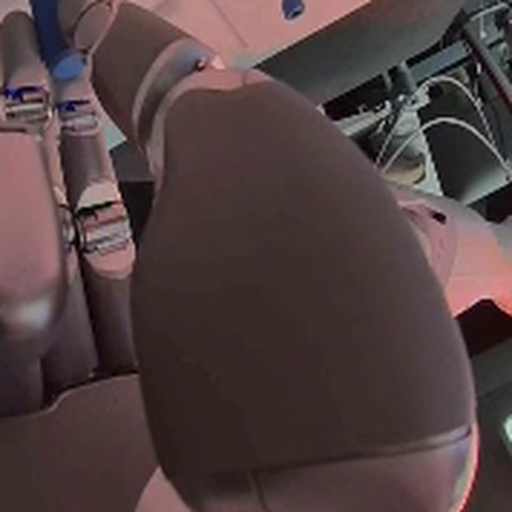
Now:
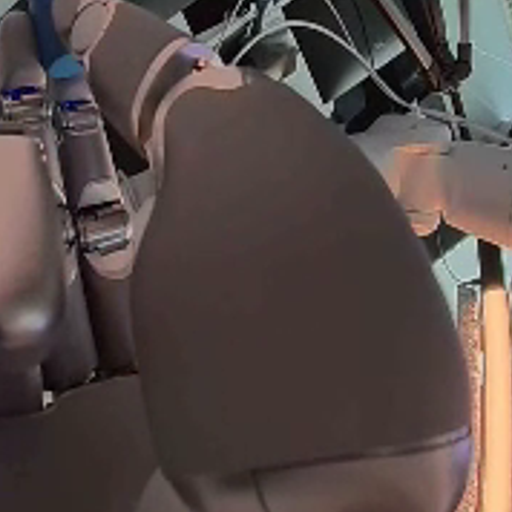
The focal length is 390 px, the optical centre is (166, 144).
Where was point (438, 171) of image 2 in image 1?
out of view
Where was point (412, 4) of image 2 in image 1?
out of view
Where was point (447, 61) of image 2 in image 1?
out of view
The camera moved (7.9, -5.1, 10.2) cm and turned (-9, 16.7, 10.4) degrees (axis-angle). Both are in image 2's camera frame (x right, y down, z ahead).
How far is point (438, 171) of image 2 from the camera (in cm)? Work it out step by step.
In image 1: out of view, so can't triangulate
Depth ≈ 38.3 cm
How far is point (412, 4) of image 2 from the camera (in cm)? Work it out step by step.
In image 1: out of view, so can't triangulate
Depth ≈ 60.7 cm
